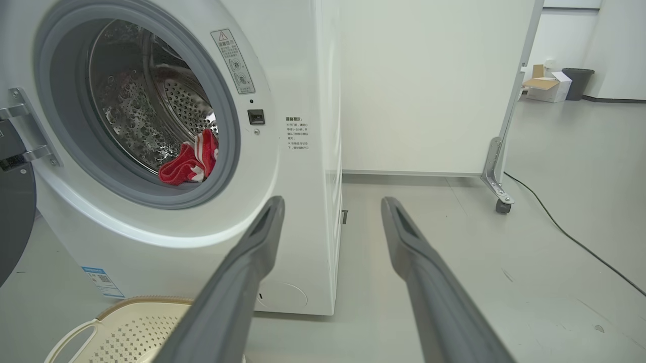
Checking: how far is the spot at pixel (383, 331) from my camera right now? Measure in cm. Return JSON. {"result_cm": 52.1}
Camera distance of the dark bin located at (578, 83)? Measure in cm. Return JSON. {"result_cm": 216.9}
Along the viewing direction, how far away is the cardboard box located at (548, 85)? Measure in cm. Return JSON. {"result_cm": 218.7}
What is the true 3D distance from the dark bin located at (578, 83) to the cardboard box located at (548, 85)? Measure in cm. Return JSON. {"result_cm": 30.0}
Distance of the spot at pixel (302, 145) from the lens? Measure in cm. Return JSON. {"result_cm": 33.6}
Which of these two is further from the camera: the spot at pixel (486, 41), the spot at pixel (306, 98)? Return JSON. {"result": "spot at pixel (486, 41)"}
